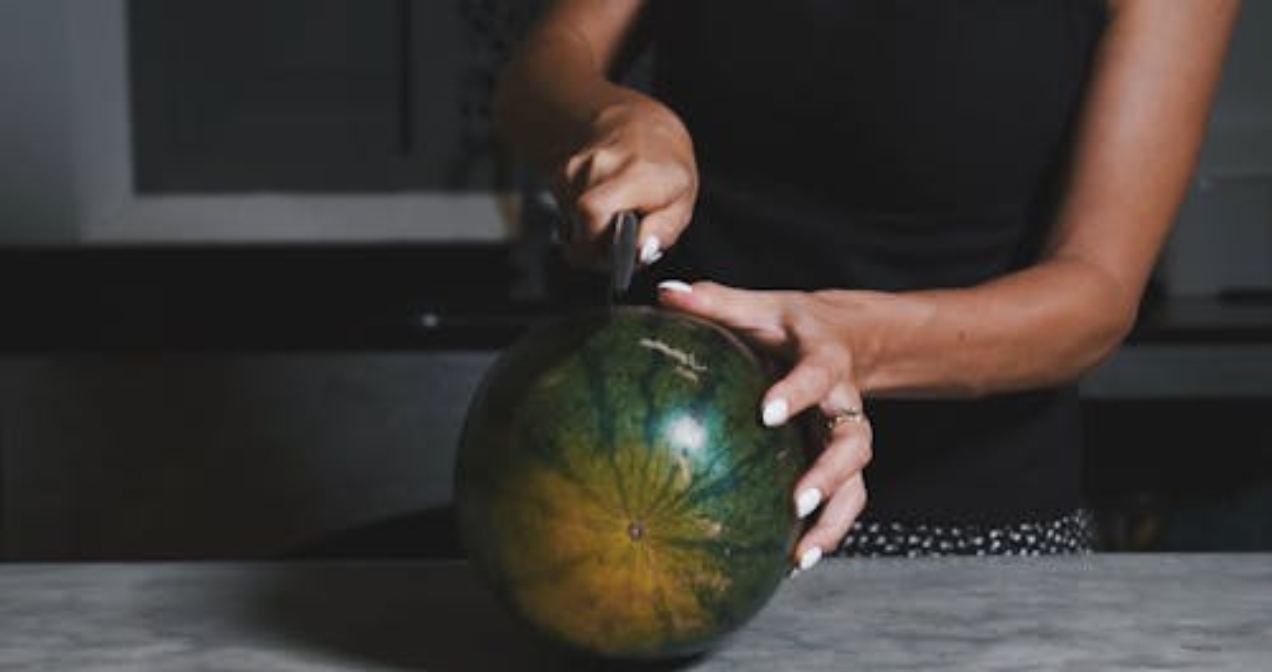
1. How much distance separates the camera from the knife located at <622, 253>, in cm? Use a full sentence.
The range from the camera to the knife located at <622, 253> is 159.1 cm.
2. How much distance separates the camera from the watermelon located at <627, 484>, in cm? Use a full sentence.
The range from the camera to the watermelon located at <627, 484> is 146.1 cm.
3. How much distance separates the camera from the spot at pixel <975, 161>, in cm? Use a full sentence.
The range from the camera to the spot at pixel <975, 161> is 206.5 cm.
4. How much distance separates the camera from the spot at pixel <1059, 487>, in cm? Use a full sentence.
The range from the camera to the spot at pixel <1059, 487> is 212.7 cm.
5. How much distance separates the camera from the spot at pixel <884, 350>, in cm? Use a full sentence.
The range from the camera to the spot at pixel <884, 350> is 171.5 cm.
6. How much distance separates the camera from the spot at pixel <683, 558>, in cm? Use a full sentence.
The range from the camera to the spot at pixel <683, 558> is 146.9 cm.
